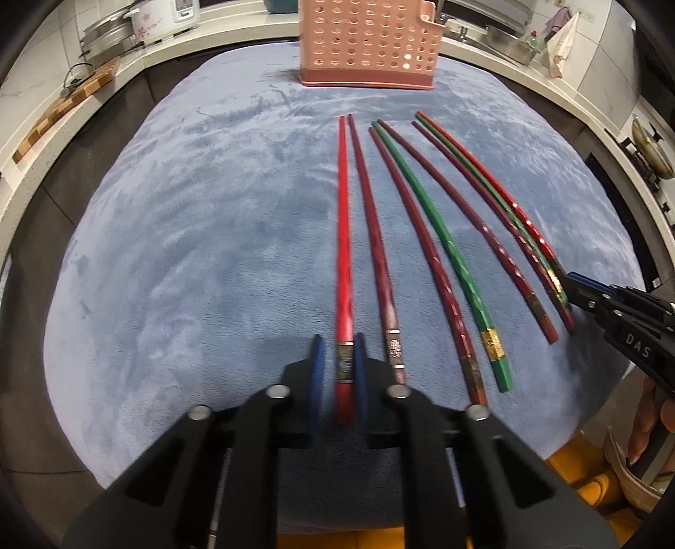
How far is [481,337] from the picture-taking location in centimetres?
13.1

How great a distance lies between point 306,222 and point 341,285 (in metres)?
0.046

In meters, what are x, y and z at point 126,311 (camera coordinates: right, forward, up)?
(-0.131, 0.120, -0.023)

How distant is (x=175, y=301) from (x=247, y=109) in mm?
212

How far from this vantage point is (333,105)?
23.0 centimetres

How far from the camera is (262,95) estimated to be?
240 millimetres

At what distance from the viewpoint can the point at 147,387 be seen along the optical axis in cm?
10.3

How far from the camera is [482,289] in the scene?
0.145 meters

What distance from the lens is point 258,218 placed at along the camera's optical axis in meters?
0.154

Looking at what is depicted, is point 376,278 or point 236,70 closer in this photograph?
point 376,278

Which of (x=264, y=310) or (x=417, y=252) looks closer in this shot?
(x=264, y=310)

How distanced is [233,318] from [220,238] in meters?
0.052

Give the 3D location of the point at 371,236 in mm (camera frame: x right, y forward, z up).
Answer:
(20, 154, 23)

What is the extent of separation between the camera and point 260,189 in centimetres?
16.5

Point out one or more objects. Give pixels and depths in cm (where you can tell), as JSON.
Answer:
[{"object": "blue-grey cloth", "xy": [190, 253], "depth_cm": 14.1}, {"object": "pink perforated basket", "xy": [367, 42]}]

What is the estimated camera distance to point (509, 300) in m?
0.142

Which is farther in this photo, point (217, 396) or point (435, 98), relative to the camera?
point (435, 98)

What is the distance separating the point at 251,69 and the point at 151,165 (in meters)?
0.259
